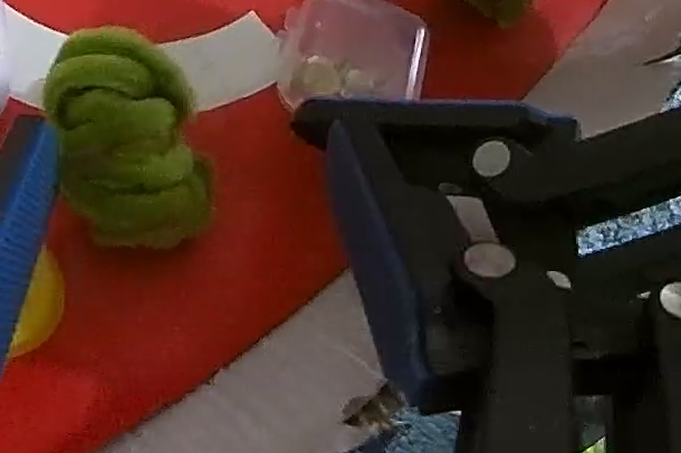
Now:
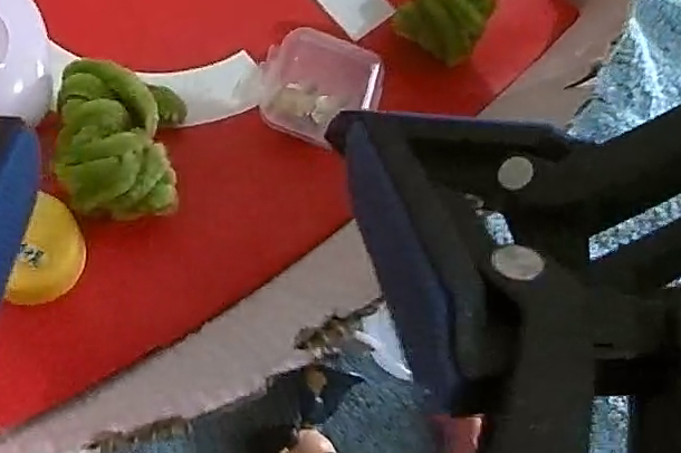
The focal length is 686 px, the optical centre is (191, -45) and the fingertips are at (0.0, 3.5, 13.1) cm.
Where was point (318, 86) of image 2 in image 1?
[348, 58]
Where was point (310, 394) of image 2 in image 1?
[351, 452]
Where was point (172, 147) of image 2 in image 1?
[188, 139]
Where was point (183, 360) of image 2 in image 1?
[203, 422]
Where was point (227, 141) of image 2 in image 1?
[240, 130]
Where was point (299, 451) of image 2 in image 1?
out of view
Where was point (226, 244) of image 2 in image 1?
[246, 264]
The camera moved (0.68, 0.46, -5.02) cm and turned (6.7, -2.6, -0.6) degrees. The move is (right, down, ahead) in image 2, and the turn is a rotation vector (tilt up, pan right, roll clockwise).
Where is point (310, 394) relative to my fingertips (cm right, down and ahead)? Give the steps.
In image 1: (351, 452)
Lens distortion: too large to triangulate
Estimated depth ≈ 15.5 cm
Right of the camera ≈ 3.2 cm
Down from the camera ≈ 11.8 cm
From the fingertips = (right, down, depth) - fingertips = (3.2, 11.8, 15.5) - (0.0, 3.5, 13.1) = (3.2, 8.3, 2.4) cm
Would the fingertips close on that exact spot? no
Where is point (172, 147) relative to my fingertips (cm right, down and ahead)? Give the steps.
In image 1: (188, 139)
Lens distortion: small
Corrected for the turn = (188, 139) rotated by (-6.7, 2.6, 0.6) degrees = (217, 229)
Shift in y = 229 - 147 = 82 px
Pixels from centre = 229 - (-45) = 274 px
Depth = (focal length · move down - pixels from centre · move ahead) / shift = (686 · 0.46 - 274 · (-5.02)) / 82 = (315.56 - (-1375.48)) / 82 = 1691.04 / 82 = 20.6 cm
Right of the camera ≈ -0.6 cm
Down from the camera ≈ 6.0 cm
From the fingertips = (right, down, depth) - fingertips = (-0.6, 6.0, 20.6) - (0.0, 3.5, 13.1) = (-0.6, 2.5, 7.5) cm
Would the fingertips close on that exact spot? no
